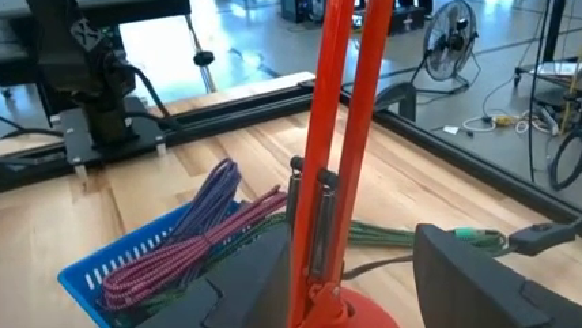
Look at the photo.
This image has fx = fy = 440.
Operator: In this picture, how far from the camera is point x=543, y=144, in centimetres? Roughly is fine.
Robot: Estimated at 235 centimetres.
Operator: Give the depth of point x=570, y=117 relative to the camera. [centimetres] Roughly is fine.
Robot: Around 242 centimetres.
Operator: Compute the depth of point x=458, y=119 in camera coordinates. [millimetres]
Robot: About 2738 millimetres from the camera.
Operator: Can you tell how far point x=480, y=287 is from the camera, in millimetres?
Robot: 72 millimetres or so.
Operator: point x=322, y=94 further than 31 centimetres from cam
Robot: No
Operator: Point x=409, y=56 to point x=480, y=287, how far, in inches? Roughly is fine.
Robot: That's roughly 160 inches.
